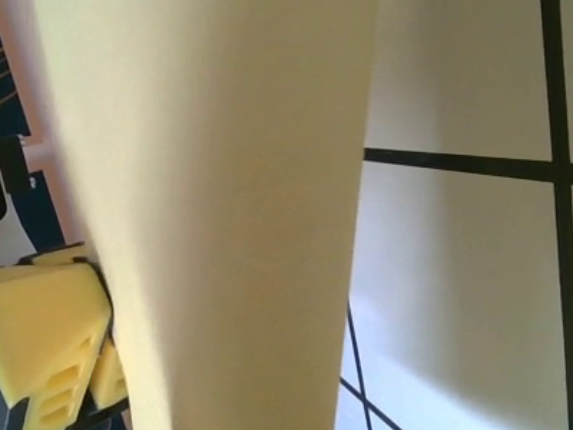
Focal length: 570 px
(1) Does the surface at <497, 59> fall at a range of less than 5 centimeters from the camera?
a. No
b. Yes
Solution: a
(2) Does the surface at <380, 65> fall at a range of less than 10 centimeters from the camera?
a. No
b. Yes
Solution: a
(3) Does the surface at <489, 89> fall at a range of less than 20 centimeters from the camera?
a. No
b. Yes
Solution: b
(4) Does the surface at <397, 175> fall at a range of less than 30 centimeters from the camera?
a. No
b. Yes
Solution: b
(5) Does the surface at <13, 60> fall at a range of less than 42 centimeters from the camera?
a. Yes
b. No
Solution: b
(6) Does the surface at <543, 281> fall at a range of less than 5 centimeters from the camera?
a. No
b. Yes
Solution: a
